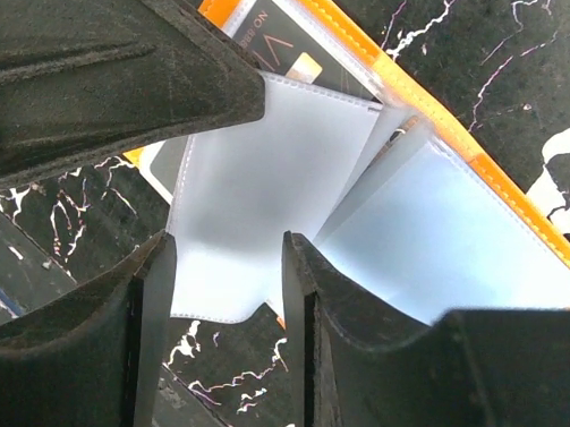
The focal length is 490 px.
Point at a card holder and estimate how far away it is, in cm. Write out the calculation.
Pixel: (269, 168)
Edge pixels: (182, 164), (318, 230)
Size in pixels = √((318 - 182)² + (230 - 164)²) = 151 px
Actual size ≈ 5.1 cm
Distance = focal length × actual size / size in pixels = 490 × 5.1 / 151 = 16.5 cm
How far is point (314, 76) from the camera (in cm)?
15.6
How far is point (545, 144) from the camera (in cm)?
13.9
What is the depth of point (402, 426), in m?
0.046
